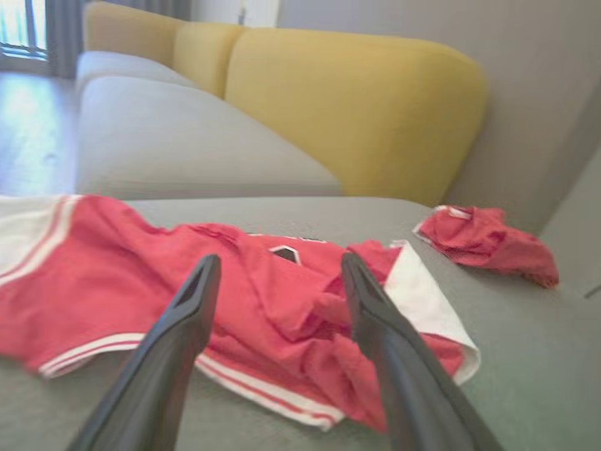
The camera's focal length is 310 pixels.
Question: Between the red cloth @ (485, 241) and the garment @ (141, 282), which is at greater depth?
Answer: That's the red cloth.

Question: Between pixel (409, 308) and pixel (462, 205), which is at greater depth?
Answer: That's pixel (462, 205).

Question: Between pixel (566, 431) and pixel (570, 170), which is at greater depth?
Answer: That's pixel (570, 170).

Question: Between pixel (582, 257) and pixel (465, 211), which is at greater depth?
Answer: That's pixel (582, 257).

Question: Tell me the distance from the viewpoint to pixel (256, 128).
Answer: 95.8 centimeters, roughly.

